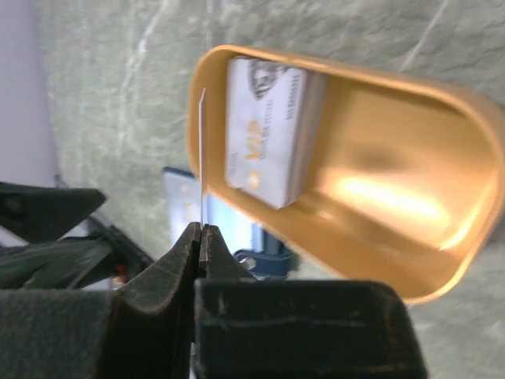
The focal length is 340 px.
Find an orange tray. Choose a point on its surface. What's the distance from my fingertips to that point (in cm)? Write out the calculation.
Where the fingertips would meet: pixel (205, 231), depth ≈ 14.9 cm
Orange tray: pixel (392, 216), depth ≈ 19.4 cm
Ahead = object depth − fingertip depth = 19.4 − 14.9 = 4.5 cm
Right of the fingertips ≈ 10.5 cm
Down from the fingertips ≈ -0.2 cm
Total distance = √(ahead² + right² + down²) = √(4.5² + 10.5² + (-0.2)²) = 11.4 cm
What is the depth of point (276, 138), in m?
0.208
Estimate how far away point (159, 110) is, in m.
0.363
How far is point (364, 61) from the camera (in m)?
0.188
